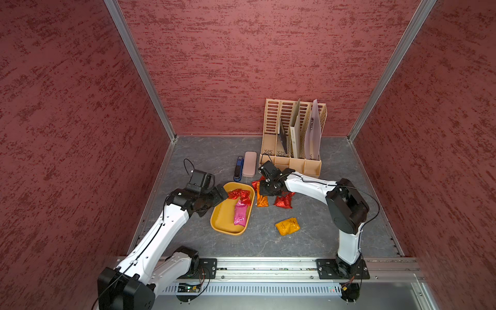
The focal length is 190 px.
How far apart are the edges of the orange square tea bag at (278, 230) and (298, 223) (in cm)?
9.5
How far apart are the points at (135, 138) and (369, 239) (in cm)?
116.7
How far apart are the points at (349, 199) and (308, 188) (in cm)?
12.1
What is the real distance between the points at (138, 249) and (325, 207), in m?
0.799
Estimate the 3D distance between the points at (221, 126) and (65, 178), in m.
0.785
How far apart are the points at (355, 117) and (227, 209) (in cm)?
93.7
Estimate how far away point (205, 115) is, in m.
1.151
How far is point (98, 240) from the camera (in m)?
0.680
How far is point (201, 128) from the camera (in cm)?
122.8
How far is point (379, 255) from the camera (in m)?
0.802
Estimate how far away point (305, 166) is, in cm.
99.2
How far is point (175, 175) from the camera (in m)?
1.050
